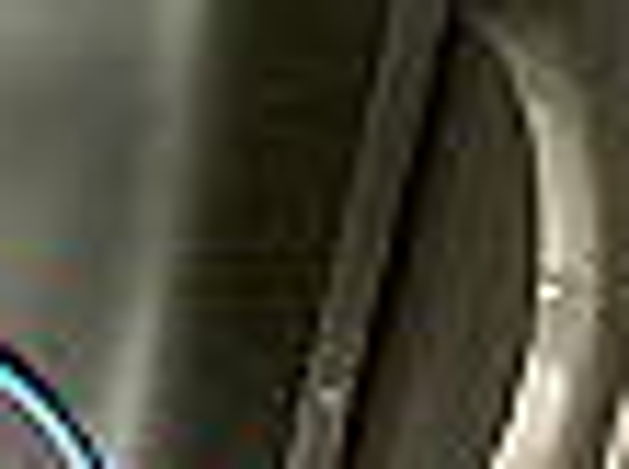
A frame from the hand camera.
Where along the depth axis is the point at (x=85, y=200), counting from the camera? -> About 21.1 centimetres.
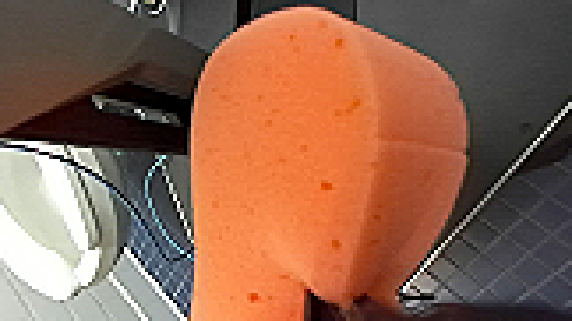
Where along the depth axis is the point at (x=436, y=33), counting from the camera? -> About 36.0 centimetres.
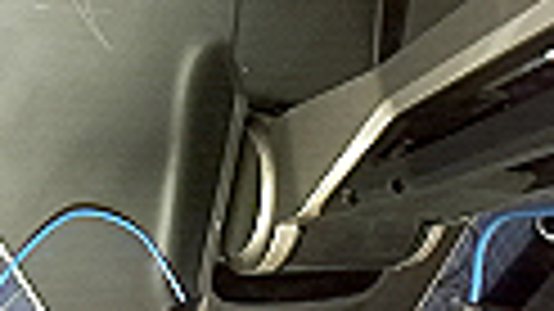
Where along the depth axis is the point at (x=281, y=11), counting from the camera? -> About 39.4 centimetres.
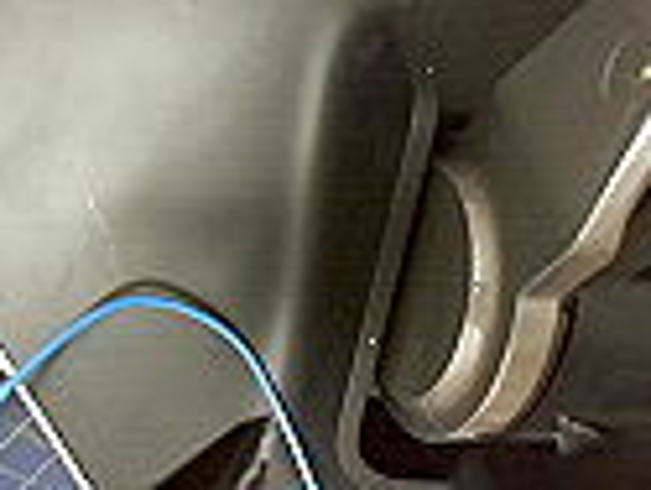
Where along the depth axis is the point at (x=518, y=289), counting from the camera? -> About 14.2 centimetres.
